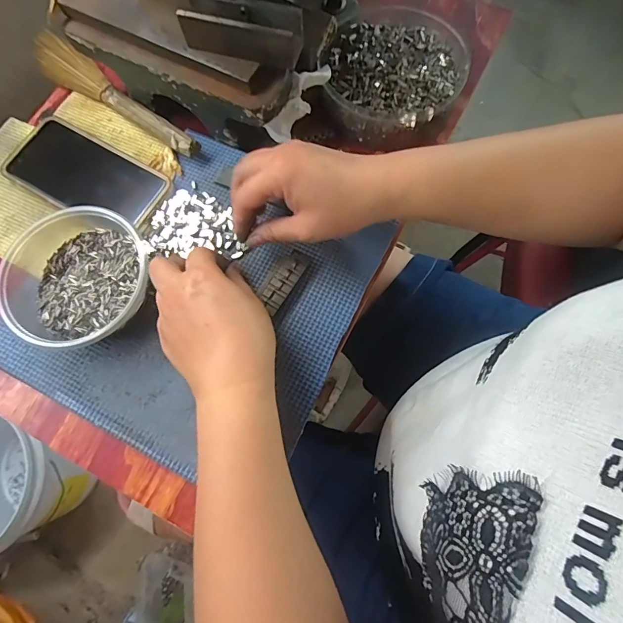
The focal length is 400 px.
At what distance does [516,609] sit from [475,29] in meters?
0.508

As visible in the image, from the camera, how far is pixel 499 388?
9.04 inches

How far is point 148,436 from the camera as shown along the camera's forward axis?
313 millimetres

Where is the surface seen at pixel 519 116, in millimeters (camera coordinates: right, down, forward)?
(793, -742, 1506)

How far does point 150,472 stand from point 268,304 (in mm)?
162

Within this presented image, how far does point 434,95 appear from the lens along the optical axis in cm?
35.8

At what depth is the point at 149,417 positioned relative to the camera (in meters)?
0.318

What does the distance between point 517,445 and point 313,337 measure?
17.6 cm

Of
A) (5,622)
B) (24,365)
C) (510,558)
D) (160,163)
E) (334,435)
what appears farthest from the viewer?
(5,622)

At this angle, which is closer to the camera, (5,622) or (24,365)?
(24,365)

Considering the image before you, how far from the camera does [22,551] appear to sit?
2.822ft

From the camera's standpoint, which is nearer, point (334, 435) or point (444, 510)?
point (444, 510)

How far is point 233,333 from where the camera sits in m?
0.257

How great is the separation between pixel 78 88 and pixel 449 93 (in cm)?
37.3

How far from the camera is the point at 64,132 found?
0.386m

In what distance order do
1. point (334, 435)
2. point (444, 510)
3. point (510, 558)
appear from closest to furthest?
point (510, 558), point (444, 510), point (334, 435)

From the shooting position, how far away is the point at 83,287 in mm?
327

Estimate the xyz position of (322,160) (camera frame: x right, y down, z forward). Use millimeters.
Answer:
(8, -104, 272)

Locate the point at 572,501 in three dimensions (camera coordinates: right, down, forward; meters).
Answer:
(0.109, 0.079, 0.165)

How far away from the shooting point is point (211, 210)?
1.191 feet

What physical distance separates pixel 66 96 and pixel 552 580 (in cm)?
56.1

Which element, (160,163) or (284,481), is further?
(160,163)

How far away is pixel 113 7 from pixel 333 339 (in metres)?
0.339
